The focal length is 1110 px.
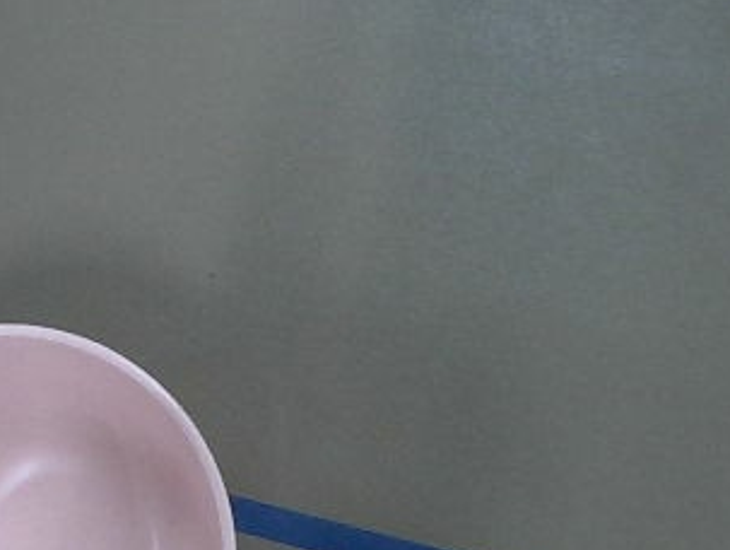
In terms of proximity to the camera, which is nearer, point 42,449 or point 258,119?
point 42,449

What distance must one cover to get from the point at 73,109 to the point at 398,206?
0.11 metres

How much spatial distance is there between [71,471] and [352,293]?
10.0cm

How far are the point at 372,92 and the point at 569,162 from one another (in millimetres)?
64

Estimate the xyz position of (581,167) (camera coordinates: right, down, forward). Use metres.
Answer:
(0.066, -0.032, 0.341)

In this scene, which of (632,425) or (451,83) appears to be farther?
(451,83)

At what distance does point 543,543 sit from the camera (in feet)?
1.05

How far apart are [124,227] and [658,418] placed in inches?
6.74

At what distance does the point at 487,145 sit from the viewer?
0.34m

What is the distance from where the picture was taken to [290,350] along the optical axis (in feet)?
1.10

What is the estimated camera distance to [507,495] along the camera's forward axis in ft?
1.06

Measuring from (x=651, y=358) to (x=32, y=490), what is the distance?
0.19m

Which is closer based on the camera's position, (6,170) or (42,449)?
(42,449)

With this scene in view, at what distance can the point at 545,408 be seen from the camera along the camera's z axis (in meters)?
0.33

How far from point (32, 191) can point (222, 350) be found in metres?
0.08

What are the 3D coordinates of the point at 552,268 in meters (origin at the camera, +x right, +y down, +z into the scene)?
(0.056, -0.002, 0.335)

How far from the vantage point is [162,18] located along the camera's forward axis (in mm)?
357

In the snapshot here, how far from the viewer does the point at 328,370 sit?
0.33m

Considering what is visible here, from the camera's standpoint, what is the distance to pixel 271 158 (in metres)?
0.35

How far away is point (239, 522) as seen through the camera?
32.6 cm

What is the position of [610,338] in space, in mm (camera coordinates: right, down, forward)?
(73, 19, 331)
